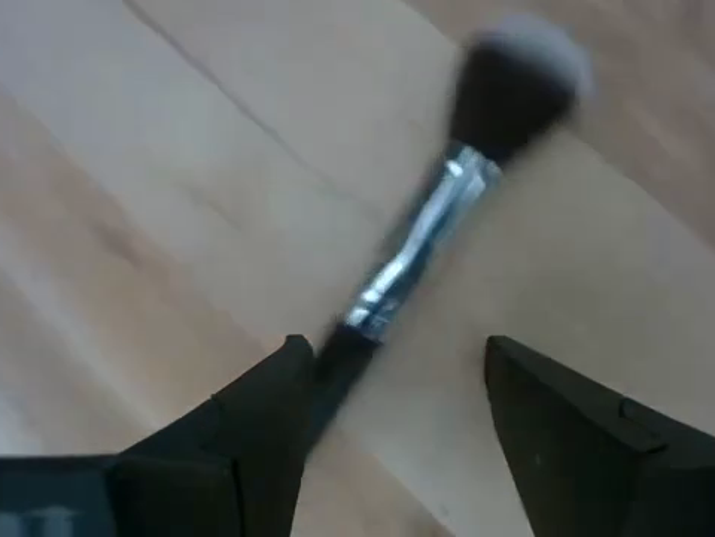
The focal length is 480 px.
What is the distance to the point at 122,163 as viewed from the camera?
14.2cm

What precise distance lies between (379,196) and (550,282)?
0.045 metres

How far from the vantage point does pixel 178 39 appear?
134 mm

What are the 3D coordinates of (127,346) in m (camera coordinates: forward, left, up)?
(0.147, 0.070, -0.024)

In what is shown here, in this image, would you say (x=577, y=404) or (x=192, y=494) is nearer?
(x=192, y=494)

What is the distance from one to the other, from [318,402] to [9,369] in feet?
0.375

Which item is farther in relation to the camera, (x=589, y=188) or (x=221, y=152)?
(x=221, y=152)

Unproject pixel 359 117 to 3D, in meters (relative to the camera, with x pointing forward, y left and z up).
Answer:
(0.120, -0.001, 0.038)

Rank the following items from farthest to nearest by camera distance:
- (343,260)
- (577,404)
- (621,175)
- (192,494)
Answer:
(343,260) → (621,175) → (577,404) → (192,494)

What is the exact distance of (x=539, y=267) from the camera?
0.362 ft

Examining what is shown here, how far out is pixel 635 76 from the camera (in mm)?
102

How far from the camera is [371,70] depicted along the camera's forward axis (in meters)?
0.119

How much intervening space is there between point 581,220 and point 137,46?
0.128 m

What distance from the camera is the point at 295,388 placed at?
0.268 feet

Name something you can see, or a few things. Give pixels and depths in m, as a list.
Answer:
- dark-handled brush [416,246]: 0.116 m

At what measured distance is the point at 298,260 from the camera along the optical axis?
0.420ft

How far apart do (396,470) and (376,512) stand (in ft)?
0.044

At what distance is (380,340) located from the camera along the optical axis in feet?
0.394
